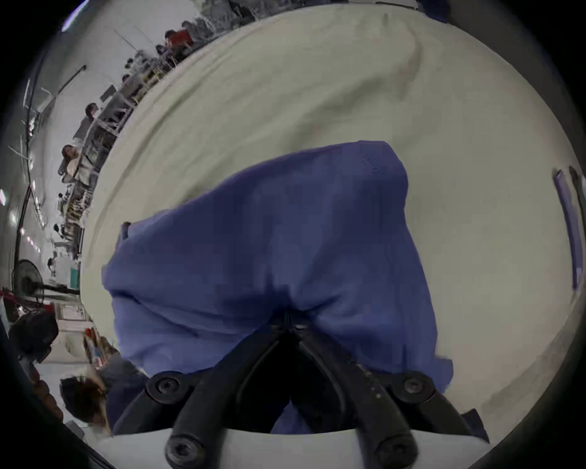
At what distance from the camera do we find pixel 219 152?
0.494 ft

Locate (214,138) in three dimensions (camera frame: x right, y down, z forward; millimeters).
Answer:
(-84, -103, 160)

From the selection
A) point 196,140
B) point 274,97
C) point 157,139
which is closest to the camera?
point 274,97

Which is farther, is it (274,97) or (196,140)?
(196,140)

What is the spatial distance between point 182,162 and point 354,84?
0.667ft

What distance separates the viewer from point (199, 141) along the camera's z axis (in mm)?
169

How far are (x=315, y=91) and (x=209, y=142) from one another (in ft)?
0.397

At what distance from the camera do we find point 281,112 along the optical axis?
13.9cm

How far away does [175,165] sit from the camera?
17.4cm

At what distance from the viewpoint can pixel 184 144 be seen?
0.181 m

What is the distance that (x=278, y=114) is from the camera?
140 mm

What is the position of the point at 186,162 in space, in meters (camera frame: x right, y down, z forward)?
(-0.121, -0.082, 0.167)

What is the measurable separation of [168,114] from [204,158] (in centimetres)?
24.7

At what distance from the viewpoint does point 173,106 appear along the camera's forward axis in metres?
0.249

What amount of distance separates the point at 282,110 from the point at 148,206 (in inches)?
7.84

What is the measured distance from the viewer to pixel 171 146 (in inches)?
7.64

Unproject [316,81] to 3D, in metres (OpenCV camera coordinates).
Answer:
(0.024, -0.157, 0.136)

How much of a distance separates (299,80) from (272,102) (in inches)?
1.69

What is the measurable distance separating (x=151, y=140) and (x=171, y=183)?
0.622 ft

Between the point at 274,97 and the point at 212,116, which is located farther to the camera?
the point at 212,116

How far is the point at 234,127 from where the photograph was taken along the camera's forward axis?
153 mm

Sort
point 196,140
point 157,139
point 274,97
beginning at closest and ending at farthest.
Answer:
1. point 274,97
2. point 196,140
3. point 157,139
